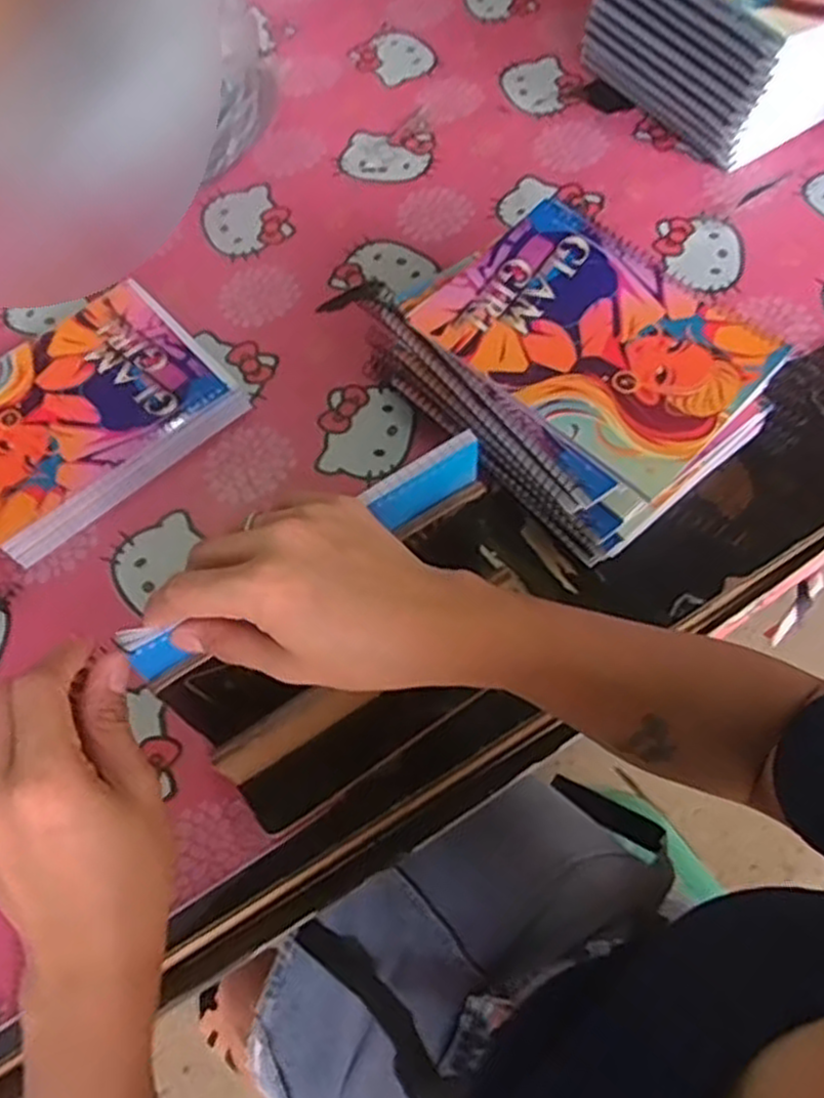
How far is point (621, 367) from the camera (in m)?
0.492
